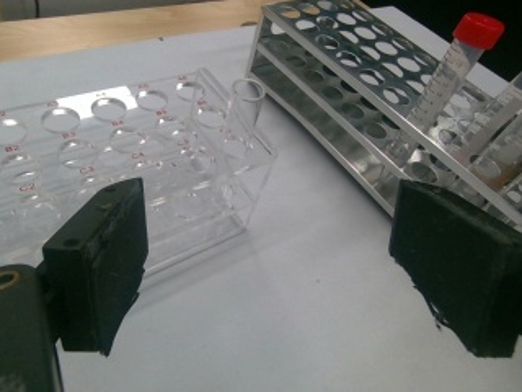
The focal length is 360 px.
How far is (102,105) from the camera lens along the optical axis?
7.03 inches

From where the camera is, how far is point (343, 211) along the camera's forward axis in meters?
0.273

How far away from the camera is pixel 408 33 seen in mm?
515

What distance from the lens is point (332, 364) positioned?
0.651 feet

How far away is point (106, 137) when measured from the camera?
166 mm

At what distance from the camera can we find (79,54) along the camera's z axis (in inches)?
12.17

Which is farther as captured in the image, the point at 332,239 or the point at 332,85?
the point at 332,85

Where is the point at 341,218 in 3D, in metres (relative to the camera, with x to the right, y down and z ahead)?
(0.059, 0.016, 0.268)

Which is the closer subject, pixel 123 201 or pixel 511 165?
pixel 123 201

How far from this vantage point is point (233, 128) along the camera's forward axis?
7.44 inches

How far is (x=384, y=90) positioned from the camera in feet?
0.824

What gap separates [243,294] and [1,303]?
16.1 cm

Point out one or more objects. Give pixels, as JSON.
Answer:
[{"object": "clear plastic rack", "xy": [73, 164]}]

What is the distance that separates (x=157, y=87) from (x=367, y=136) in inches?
5.99

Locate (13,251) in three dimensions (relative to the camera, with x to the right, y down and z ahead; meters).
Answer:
(-0.091, 0.020, 0.123)

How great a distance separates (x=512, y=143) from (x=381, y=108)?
0.255 ft

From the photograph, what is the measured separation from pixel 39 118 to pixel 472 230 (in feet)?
0.584

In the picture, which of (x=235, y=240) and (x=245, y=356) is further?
(x=235, y=240)
